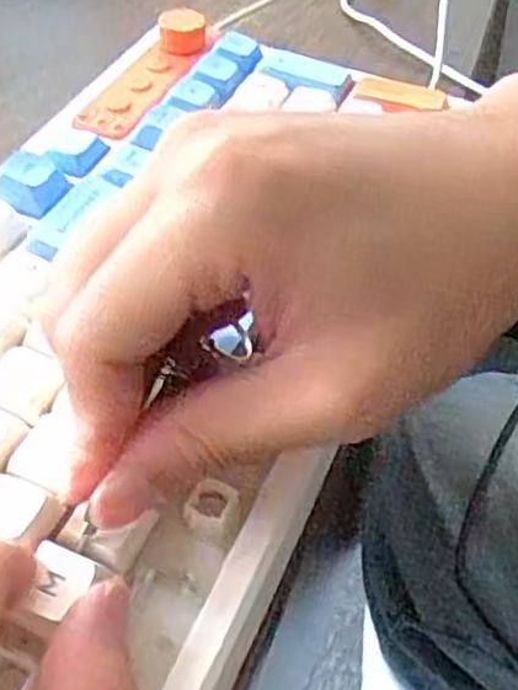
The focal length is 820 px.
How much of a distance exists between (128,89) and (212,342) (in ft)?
0.524

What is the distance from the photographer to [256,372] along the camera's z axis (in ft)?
0.559

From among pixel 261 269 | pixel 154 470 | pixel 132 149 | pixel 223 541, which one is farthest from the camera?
pixel 132 149

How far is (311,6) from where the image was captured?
43.1 centimetres

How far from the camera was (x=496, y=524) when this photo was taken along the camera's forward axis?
17.41 inches

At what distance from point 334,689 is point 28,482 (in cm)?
81.4

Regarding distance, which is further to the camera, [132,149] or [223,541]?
[132,149]

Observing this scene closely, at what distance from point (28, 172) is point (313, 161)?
0.434 feet

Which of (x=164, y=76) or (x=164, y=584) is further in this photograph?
(x=164, y=76)

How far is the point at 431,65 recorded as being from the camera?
0.372 metres

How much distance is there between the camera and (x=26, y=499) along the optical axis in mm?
184

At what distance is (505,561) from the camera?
43.0 cm

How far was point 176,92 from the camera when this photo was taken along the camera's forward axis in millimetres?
288

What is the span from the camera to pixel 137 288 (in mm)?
151

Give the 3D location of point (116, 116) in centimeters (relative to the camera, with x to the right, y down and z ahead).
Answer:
(-5.1, -8.1, 28.8)

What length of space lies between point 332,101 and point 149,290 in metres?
0.177

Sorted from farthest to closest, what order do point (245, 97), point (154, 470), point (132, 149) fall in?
1. point (245, 97)
2. point (132, 149)
3. point (154, 470)

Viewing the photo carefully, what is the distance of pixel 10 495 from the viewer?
7.34 inches

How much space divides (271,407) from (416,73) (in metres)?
0.266

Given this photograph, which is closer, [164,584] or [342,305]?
[342,305]

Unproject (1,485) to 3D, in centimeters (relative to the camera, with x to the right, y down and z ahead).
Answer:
(-5.9, 3.2, 18.9)

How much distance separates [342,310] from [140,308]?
0.124ft

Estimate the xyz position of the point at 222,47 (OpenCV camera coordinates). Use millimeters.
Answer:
(-14, -114, 309)
